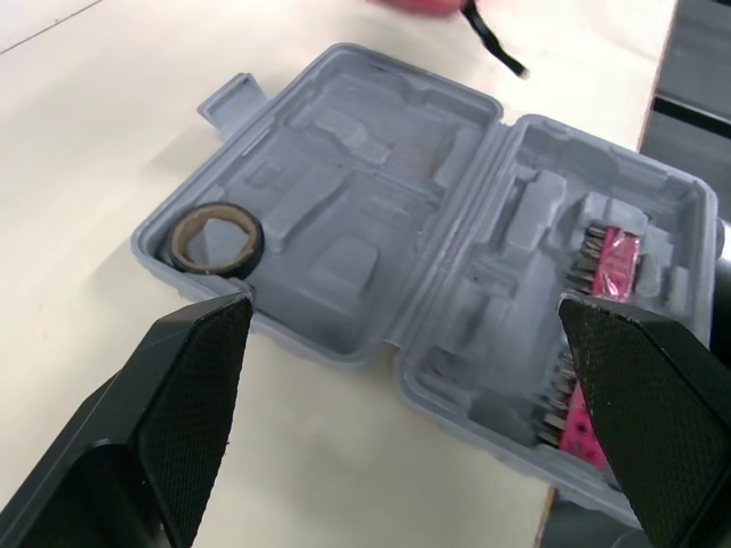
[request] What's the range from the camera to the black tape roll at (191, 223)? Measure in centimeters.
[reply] 21.1 cm.
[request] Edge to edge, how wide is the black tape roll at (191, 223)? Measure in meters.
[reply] 0.043 m.
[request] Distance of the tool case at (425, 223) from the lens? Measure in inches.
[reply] 9.0 in.
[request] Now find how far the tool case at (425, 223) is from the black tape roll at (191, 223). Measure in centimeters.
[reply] 11.4 cm.
